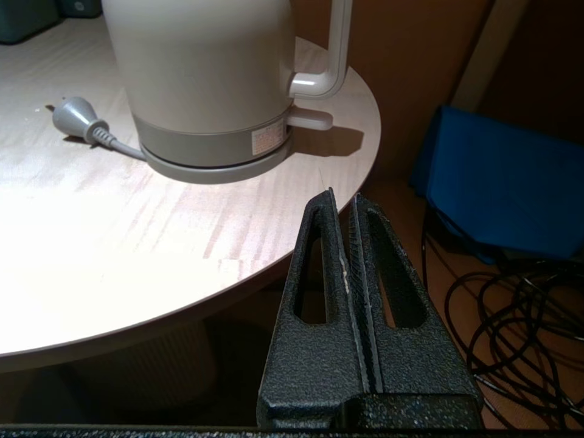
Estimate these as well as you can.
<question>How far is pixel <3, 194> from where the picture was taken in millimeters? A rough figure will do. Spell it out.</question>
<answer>three hundred twenty-eight millimetres</answer>
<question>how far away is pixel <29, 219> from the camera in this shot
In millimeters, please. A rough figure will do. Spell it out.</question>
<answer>three hundred four millimetres</answer>
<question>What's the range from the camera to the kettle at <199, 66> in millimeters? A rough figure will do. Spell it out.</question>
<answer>two hundred sixty-five millimetres</answer>
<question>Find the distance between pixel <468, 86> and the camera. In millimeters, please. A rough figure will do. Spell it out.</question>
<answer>seven hundred five millimetres</answer>
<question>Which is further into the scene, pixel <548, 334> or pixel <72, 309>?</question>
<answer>pixel <548, 334></answer>
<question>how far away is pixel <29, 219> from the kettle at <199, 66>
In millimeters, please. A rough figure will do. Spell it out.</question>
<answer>one hundred seventy-four millimetres</answer>
